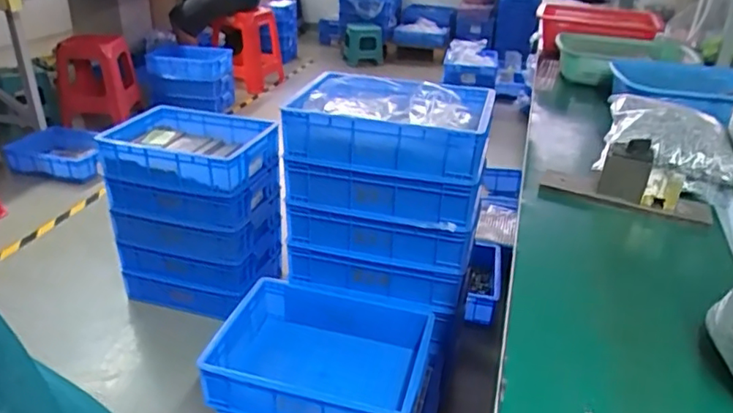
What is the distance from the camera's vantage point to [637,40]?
1.257m

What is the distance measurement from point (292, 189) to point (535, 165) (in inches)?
22.59

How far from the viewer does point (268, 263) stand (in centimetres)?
171.9

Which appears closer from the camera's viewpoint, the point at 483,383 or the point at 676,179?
the point at 676,179

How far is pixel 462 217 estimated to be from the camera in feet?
3.669

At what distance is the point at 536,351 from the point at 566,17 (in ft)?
3.377

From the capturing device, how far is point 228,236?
1524 mm

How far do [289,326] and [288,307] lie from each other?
0.148 feet

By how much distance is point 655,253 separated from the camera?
683 millimetres

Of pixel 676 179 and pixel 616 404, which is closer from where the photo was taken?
pixel 616 404

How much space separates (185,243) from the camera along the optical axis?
1.558m

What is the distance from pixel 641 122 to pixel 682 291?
269 mm

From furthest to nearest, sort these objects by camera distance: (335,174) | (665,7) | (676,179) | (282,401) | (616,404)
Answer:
1. (665,7)
2. (335,174)
3. (282,401)
4. (676,179)
5. (616,404)

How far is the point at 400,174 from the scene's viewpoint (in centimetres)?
112.7

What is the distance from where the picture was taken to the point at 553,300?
0.567 meters

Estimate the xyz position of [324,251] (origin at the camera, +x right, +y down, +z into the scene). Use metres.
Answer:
(-0.092, 0.098, 1.252)

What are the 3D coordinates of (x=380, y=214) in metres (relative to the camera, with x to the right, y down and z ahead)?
(0.028, 0.016, 1.172)

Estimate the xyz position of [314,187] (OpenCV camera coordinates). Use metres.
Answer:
(-0.109, -0.041, 1.197)

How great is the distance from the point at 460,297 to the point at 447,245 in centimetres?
13.1

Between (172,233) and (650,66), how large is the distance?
1213 mm

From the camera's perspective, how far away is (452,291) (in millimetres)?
1211

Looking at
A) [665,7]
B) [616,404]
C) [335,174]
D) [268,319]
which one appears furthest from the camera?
[665,7]
